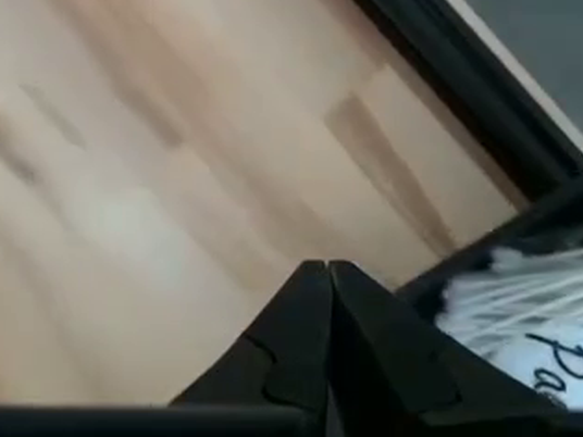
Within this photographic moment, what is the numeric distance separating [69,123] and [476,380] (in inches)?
7.11

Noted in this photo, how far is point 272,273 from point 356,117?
7.2cm

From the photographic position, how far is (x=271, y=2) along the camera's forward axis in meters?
0.240

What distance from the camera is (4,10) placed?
21.0 cm

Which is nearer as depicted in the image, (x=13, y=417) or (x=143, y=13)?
(x=13, y=417)

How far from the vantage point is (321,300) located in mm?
88

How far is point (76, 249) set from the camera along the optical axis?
0.201m

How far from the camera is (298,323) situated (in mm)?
79

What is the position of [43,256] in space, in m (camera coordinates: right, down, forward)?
(-0.082, 0.013, 0.198)

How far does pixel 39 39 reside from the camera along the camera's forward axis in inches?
8.31

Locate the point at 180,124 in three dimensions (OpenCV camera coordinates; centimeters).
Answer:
(-4.1, -3.5, 22.0)

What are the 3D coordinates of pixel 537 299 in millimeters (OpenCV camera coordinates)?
(74, 24, 184)

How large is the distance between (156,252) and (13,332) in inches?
2.03

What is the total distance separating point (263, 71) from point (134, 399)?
5.05 inches

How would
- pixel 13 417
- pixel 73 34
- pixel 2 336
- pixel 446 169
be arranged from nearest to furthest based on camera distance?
1. pixel 13 417
2. pixel 2 336
3. pixel 73 34
4. pixel 446 169

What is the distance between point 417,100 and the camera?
250mm

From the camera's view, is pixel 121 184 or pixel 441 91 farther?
pixel 441 91

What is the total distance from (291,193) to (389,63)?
0.073 m

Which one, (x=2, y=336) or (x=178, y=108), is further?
(x=178, y=108)

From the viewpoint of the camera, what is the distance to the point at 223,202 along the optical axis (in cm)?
21.8

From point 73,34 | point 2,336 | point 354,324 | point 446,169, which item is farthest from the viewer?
point 446,169

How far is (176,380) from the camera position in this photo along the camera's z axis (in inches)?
7.95

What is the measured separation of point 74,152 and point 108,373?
0.076 m
